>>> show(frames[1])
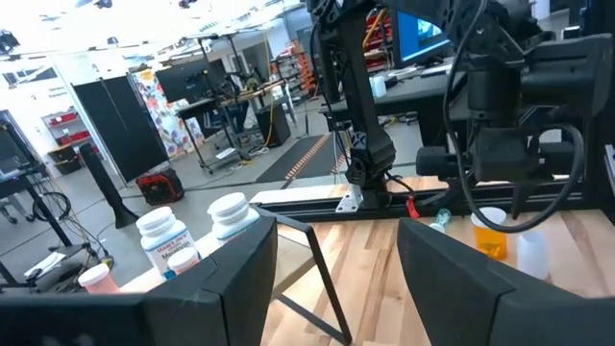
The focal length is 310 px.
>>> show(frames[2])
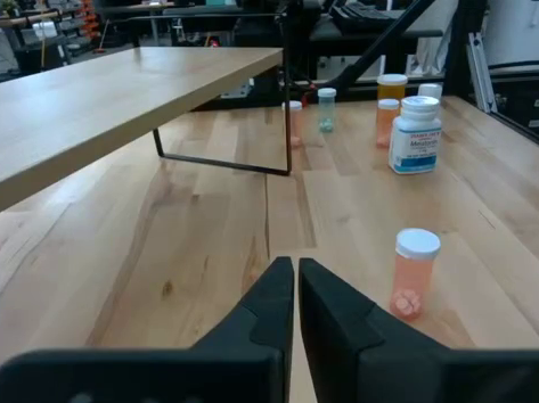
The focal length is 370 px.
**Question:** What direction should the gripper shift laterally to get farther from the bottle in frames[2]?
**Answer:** Left.

